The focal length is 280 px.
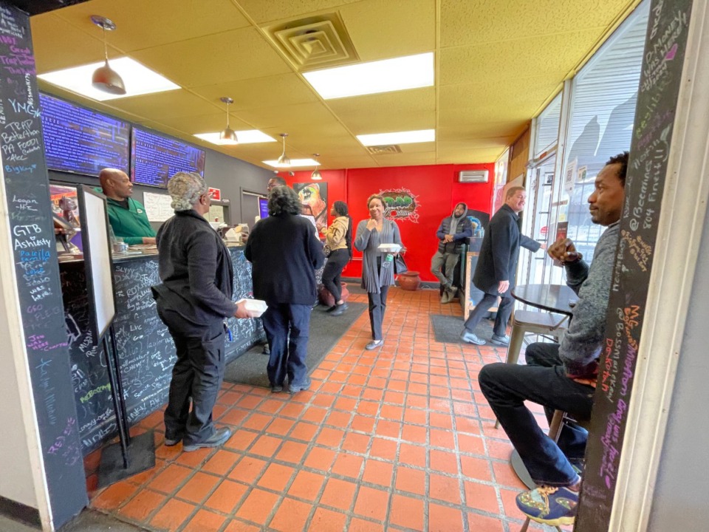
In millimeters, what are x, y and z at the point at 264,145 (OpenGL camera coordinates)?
(-1497, 2002, -4754)

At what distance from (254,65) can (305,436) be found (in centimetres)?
280

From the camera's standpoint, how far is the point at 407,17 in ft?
5.83

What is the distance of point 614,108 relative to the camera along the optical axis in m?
2.29

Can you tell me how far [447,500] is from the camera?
4.54 ft

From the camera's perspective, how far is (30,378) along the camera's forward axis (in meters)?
1.10

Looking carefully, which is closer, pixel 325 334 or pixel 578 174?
pixel 578 174

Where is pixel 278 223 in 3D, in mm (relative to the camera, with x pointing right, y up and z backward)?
(-543, 302, -2023)

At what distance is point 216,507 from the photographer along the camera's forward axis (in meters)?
1.34

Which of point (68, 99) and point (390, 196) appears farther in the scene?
point (390, 196)

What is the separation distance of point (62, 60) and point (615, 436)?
397cm

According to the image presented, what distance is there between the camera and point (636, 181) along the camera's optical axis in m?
0.69

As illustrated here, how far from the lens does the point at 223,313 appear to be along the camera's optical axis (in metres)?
1.56

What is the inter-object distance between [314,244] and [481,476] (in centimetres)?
169

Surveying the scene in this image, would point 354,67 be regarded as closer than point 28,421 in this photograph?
No

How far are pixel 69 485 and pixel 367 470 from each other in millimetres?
1366

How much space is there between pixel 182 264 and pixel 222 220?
461cm

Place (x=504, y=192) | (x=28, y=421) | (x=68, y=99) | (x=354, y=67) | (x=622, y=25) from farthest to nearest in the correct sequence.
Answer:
(x=504, y=192)
(x=68, y=99)
(x=354, y=67)
(x=622, y=25)
(x=28, y=421)

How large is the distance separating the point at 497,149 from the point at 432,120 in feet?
6.44

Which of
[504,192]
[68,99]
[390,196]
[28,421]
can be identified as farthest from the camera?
[390,196]

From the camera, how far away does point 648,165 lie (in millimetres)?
658

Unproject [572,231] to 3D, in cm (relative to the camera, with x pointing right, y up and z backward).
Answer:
(197, 31, -258)

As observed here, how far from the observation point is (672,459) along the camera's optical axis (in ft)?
2.13
